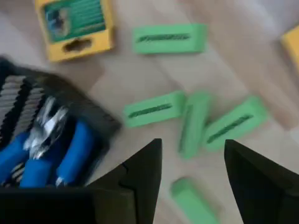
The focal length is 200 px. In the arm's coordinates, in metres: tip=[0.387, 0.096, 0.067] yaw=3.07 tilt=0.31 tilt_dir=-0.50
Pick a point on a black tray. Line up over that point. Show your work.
Black tray: pixel (12, 93)
Spot straight below the gripper: (208, 119)
Offset right in the image ~ -0.172 m
Offset up in the image ~ 0.018 m
Image right, in the arm's axes = (cos(yaw), sin(yaw)) = (cos(3.07), sin(3.07)) = (-0.997, 0.072)
Image up, in the arm's axes = (-sin(yaw), cos(yaw)) = (-0.072, -0.997)
Move = offset right * image right + offset up * image up = -0.172 * (-0.997, 0.072) + 0.018 * (-0.072, -0.997) = (0.170, -0.030) m
New position = tip + move = (0.387, 0.096) + (0.170, -0.030) = (0.557, 0.066) m
Length of the move = sqrt(0.170**2 + (-0.030)**2) = 0.173 m
Lined up already (within 0.02 m)? 0.173 >= 0.02, so no
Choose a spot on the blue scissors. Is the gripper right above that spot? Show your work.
Blue scissors: pixel (44, 152)
Spot straight below the gripper: (208, 119)
Offset right in the image ~ -0.147 m
Offset up in the image ~ -0.037 m
Image right, in the arm's axes = (cos(yaw), sin(yaw)) = (cos(3.07), sin(3.07)) = (-0.997, 0.072)
Image up, in the arm's axes = (-sin(yaw), cos(yaw)) = (-0.072, -0.997)
Move = offset right * image right + offset up * image up = -0.147 * (-0.997, 0.072) + (-0.037) * (-0.072, -0.997) = (0.149, 0.026) m
New position = tip + move = (0.387, 0.096) + (0.149, 0.026) = (0.536, 0.122) m
Length of the move = sqrt(0.149**2 + 0.026**2) = 0.151 m
Lined up (within 0.02 m)? 0.151 >= 0.02, so no
